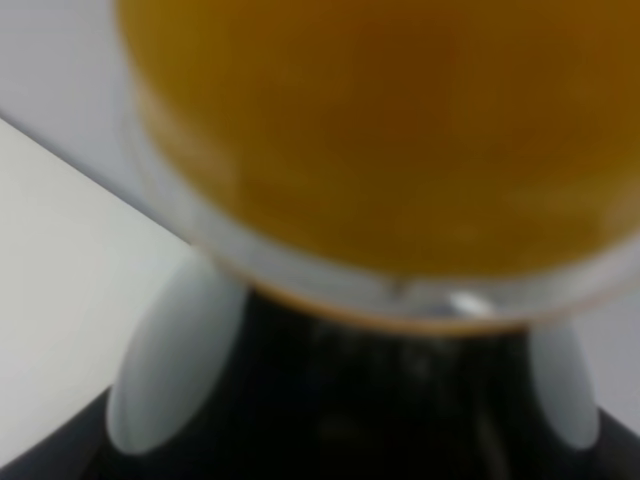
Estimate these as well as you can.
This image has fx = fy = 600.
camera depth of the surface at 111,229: 13.6 in
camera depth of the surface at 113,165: 13.9 in
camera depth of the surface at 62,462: 3.6 in
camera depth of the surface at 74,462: 3.7 in
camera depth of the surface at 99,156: 14.0 in
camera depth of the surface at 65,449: 3.5 in
